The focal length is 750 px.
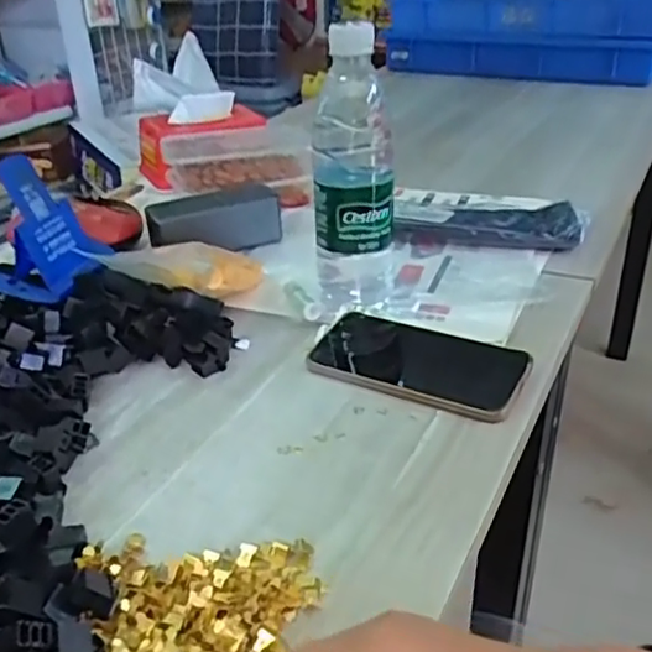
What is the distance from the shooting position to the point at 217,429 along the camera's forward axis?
514 millimetres

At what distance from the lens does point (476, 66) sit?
1.486 metres

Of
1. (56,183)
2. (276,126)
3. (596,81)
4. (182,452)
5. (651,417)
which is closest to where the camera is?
(182,452)

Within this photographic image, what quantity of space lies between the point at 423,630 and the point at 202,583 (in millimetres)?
130

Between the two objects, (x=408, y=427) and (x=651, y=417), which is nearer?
(x=408, y=427)

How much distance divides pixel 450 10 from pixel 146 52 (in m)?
1.333

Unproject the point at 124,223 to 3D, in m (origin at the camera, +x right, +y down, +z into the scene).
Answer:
(-0.202, -0.102, 0.755)

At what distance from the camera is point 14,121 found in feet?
6.995

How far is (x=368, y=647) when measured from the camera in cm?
28.1

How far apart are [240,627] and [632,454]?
1.411 metres

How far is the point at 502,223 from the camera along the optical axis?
746 millimetres

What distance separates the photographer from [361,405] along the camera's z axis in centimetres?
53.0

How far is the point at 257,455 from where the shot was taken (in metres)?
0.488

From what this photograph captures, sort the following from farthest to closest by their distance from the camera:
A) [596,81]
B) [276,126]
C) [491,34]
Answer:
[491,34], [596,81], [276,126]

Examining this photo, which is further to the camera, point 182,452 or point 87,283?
point 87,283

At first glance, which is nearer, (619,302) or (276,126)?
(276,126)

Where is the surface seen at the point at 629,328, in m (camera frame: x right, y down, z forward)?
(0.737, 0.007, 1.833)

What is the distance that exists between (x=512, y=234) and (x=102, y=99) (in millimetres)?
1834

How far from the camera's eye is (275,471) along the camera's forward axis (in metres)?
0.476

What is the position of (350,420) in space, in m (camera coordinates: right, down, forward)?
(0.017, 0.066, 0.520)

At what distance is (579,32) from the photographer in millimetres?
1342

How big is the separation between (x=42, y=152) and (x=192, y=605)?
2103 mm

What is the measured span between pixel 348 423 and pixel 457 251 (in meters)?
0.281
